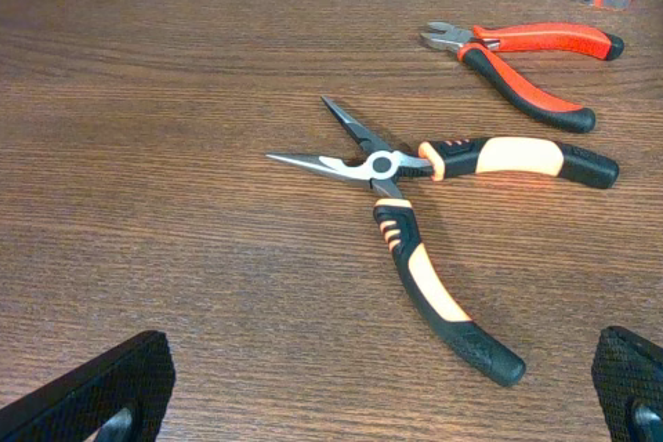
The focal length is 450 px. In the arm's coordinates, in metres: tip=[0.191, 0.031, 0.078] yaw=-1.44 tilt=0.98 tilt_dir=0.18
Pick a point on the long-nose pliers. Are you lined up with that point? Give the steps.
Long-nose pliers: at (420, 167)
Spot straight below the gripper: (401, 399)
Offset right in the image ~ 0.011 m
Offset up in the image ~ 0.098 m
Image right, in the arm's axes = (cos(yaw), sin(yaw)) = (cos(-1.44), sin(-1.44)) = (0.130, -0.991)
Image up, in the arm's axes = (-sin(yaw), cos(yaw)) = (0.991, 0.130)
Move = offset right * image right + offset up * image up = 0.011 * (0.130, -0.991) + 0.098 * (0.991, 0.130) = (0.099, 0.002) m
New position = tip + move = (0.191, 0.031) + (0.099, 0.002) = (0.290, 0.033) m
Length of the move = sqrt(0.099**2 + 0.002**2) = 0.099 m
Lined up (within 0.02 m)? 0.099 >= 0.02, so no
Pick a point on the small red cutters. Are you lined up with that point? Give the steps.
Small red cutters: at (549, 39)
Spot straight below the gripper: (401, 399)
Offset right in the image ~ 0.086 m
Offset up in the image ~ 0.183 m
Image right, in the arm's axes = (cos(yaw), sin(yaw)) = (cos(-1.44), sin(-1.44)) = (0.130, -0.991)
Image up, in the arm's axes = (-sin(yaw), cos(yaw)) = (0.991, 0.130)
Move = offset right * image right + offset up * image up = 0.086 * (0.130, -0.991) + 0.183 * (0.991, 0.130) = (0.193, -0.061) m
New position = tip + move = (0.191, 0.031) + (0.193, -0.061) = (0.384, -0.030) m
Length of the move = sqrt(0.193**2 + (-0.061)**2) = 0.202 m
Lined up (within 0.02 m)? 0.202 >= 0.02, so no
